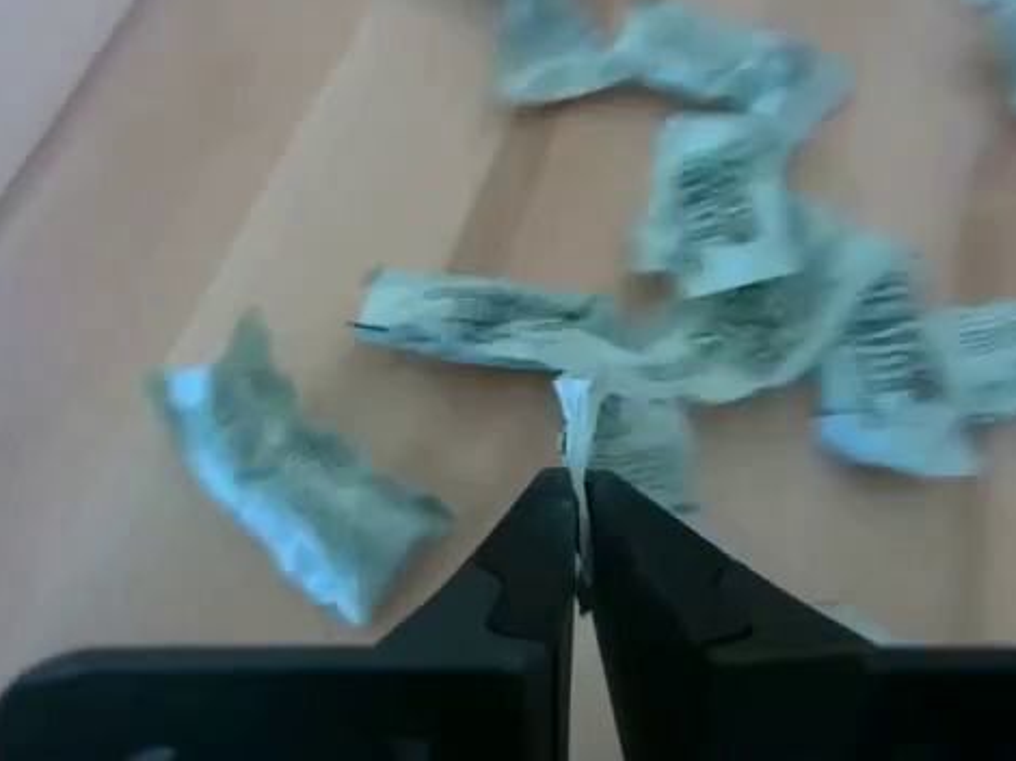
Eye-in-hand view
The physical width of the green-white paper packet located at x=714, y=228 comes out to 1.1 inches.
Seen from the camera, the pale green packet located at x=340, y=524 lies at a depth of 4.7 inches.
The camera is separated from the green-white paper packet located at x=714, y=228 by 5.8 inches.
